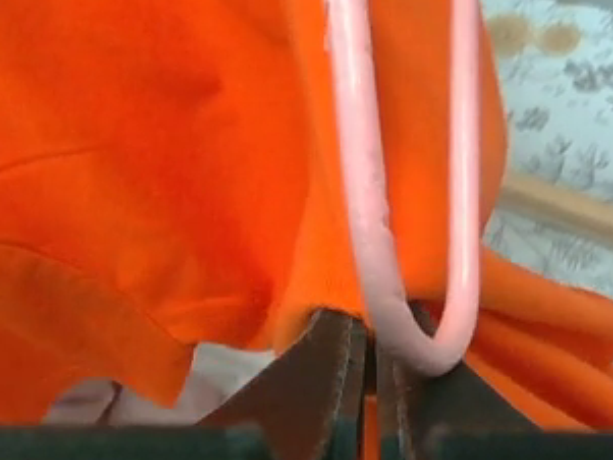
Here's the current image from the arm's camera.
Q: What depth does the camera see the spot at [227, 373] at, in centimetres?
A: 46.1 cm.
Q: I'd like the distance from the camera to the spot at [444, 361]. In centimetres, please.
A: 9.9 cm.
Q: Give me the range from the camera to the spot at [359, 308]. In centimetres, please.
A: 12.0 cm.
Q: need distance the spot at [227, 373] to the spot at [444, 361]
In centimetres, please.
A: 37.3 cm.
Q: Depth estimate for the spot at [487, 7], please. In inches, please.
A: 22.8 in.
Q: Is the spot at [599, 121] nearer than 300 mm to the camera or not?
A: No.
